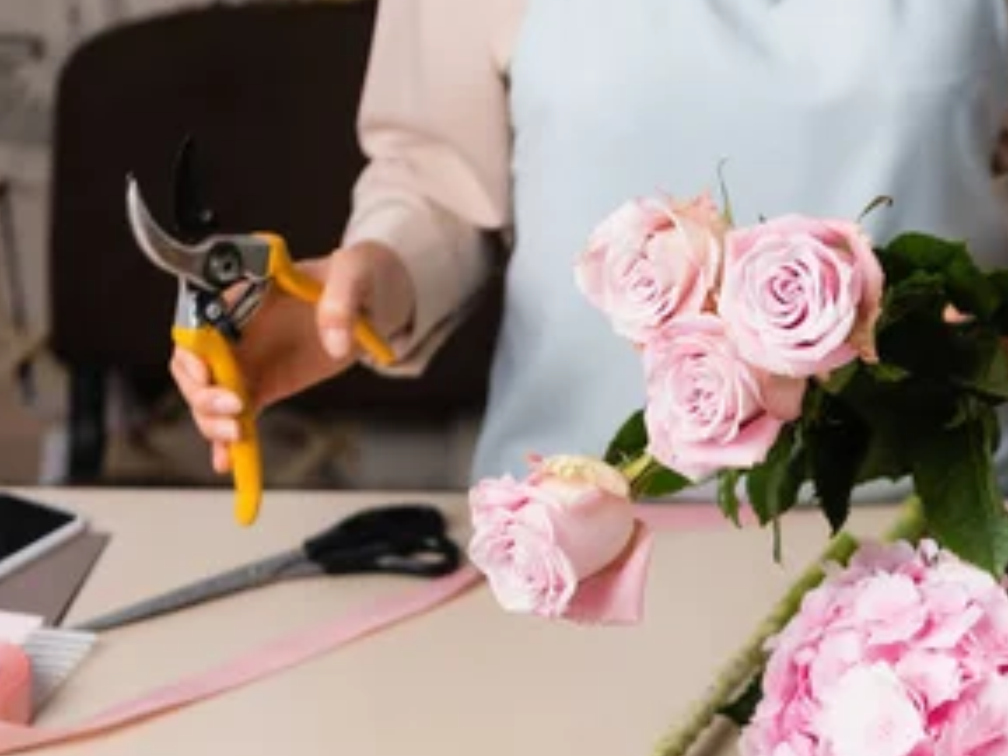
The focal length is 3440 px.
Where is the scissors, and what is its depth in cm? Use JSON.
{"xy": [320, 554], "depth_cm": 175.6}
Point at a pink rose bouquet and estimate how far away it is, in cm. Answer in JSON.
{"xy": [789, 393], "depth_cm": 136.6}
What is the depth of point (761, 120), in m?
1.897
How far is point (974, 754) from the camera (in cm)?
138.8
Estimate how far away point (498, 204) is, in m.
1.937
